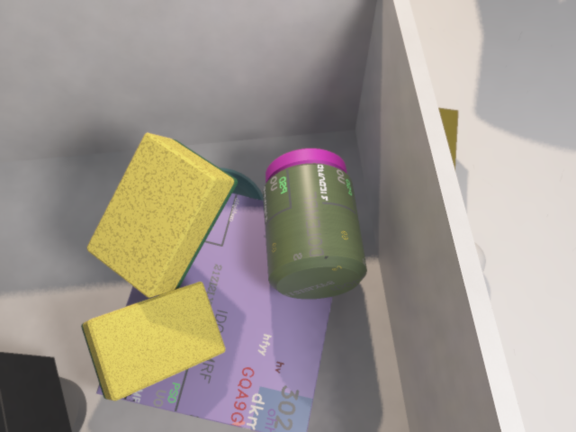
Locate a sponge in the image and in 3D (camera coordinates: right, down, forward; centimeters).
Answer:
(160,215), at (-9.1, 0.0, 36.1)

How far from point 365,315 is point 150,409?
21.4 cm

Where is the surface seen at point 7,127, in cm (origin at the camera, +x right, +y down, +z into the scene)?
(-28.2, -8.9, 51.0)

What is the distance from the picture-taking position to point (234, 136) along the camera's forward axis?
0.562 m

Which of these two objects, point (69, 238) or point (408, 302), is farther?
point (69, 238)

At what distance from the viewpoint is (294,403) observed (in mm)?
415

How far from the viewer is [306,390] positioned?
420mm

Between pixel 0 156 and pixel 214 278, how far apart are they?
0.979 ft

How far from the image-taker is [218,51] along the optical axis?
1.453 ft

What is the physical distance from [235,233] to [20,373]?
0.666 ft

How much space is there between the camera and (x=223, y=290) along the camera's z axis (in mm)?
441

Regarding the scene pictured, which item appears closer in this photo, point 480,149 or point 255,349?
point 255,349

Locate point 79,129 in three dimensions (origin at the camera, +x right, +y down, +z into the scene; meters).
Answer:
(-0.215, -0.090, 0.524)

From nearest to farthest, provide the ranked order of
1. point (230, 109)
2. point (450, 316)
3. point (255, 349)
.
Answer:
point (450, 316)
point (255, 349)
point (230, 109)

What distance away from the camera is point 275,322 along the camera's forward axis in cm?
43.6

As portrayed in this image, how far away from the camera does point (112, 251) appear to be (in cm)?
37.5

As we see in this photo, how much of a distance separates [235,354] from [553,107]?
45.2cm

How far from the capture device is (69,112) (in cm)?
49.8
